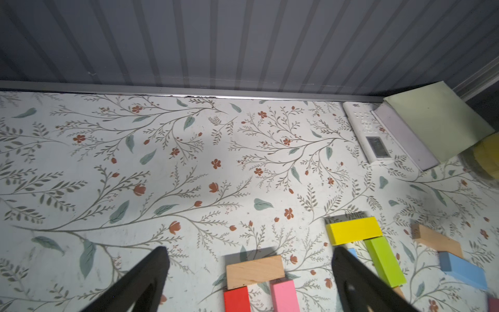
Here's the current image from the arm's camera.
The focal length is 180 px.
**Question:** which one's actually smaller, the plain tan block at (x=252, y=272) or the white remote?
[1] the plain tan block [2] the white remote
**Answer:** [1] the plain tan block

**Question:** To place the pink block at (x=284, y=299) at the light blue block at (x=454, y=265), which direction across the image would it travel, left or right?
[1] left [2] right
**Answer:** [2] right

**Question:** Is the white remote positioned nearer to the camera than the plain tan block at (x=252, y=272), or farther away from it? Choose closer or farther.
[1] farther [2] closer
**Answer:** [1] farther

**Question:** Using the pink block at (x=284, y=299) as the anchor, which vertical direction in the image is the yellow block at (x=350, y=231)? Choose up or down.
[1] up [2] down
**Answer:** [1] up

**Question:** In the wrist camera image, does the light blue block at (x=454, y=265) need to be moved right or left to be at the yellow block at (x=350, y=231)?
[1] left [2] right
**Answer:** [1] left

**Question:** The yellow block at (x=350, y=231) is the goal; which way does the white remote move relative to the camera: farther or closer?
[1] closer [2] farther
**Answer:** [1] closer

